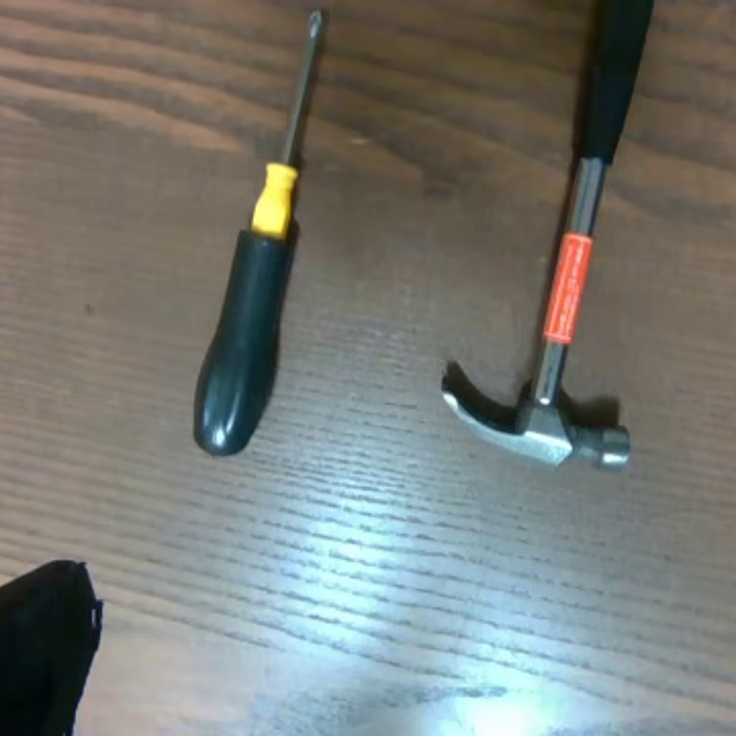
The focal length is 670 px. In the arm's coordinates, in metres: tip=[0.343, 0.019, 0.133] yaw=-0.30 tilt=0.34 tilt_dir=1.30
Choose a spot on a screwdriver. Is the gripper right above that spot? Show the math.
Screwdriver: at (238, 375)
Where the gripper would land: (424, 418)
Gap right in the image ≈ -0.062 m
Gap up in the image ≈ 0.017 m
Image right, in the arm's axes = (cos(yaw), sin(yaw)) = (cos(-0.30), sin(-0.30)) = (0.955, -0.296)
Image up, in the arm's axes = (-sin(yaw), cos(yaw)) = (0.296, 0.955)
Move = gap right · image right + gap up · image up = -0.062 · (0.955, -0.296) + 0.017 · (0.296, 0.955) = (-0.054, 0.035) m
Target = tip + move = (0.343, 0.019) + (-0.054, 0.035) = (0.289, 0.054) m
Length of the move = √((-0.054)² + 0.035²) = 0.064 m
Lined up (within 0.02 m)? 0.064 ≥ 0.02, so no
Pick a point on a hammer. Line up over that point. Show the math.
Hammer: at (532, 430)
Where the gripper would land: (424, 418)
Gap right in the image ≈ 0.037 m
Gap up in the image ≈ -0.001 m
Image right, in the arm's axes = (cos(yaw), sin(yaw)) = (cos(-0.30), sin(-0.30)) = (0.955, -0.296)
Image up, in the arm's axes = (-sin(yaw), cos(yaw)) = (0.296, 0.955)
Move = gap right · image right + gap up · image up = 0.037 · (0.955, -0.296) + (-0.001) · (0.296, 0.955) = (0.035, -0.012) m
Target = tip + move = (0.343, 0.019) + (0.035, -0.012) = (0.378, 0.007) m
Length of the move = √(0.035² + (-0.012)²) = 0.037 m
Lined up before moving (within 0.02 m)? 0.037 ≥ 0.02, so no
